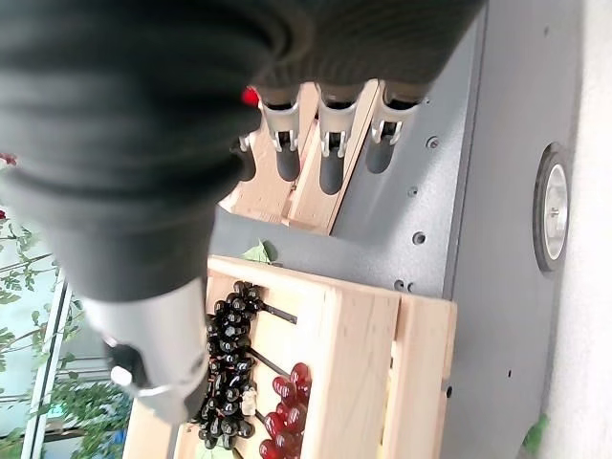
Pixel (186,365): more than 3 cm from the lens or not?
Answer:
yes
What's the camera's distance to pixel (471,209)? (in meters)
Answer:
0.28
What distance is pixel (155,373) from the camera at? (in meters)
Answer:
0.07
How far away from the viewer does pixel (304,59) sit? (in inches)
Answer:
3
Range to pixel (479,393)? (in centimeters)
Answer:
31
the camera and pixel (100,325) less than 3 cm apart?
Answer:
no
